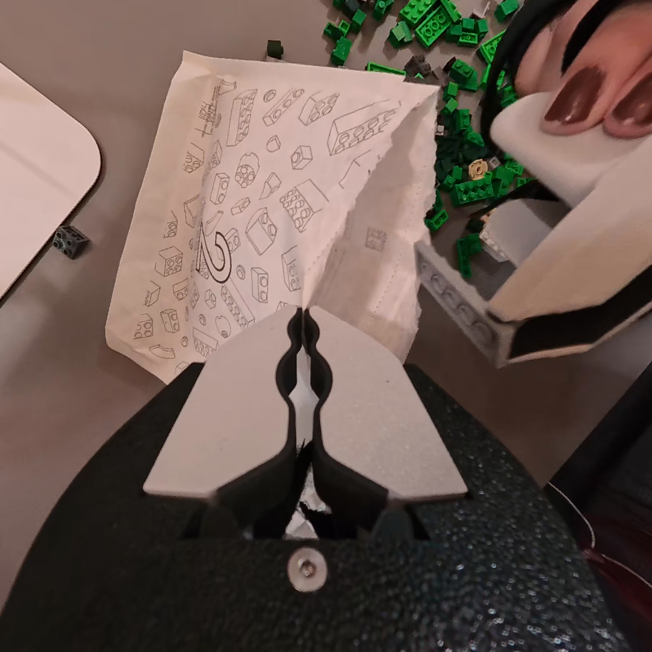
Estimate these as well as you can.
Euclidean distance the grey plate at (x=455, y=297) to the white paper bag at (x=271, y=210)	92 mm
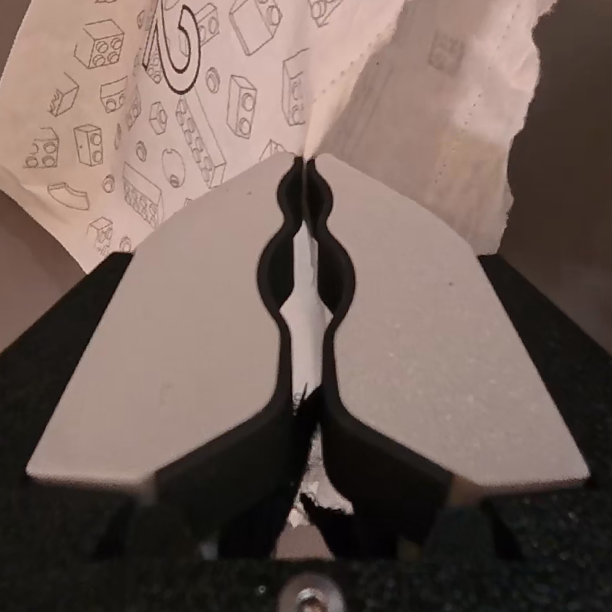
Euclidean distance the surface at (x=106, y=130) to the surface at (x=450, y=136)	139 mm
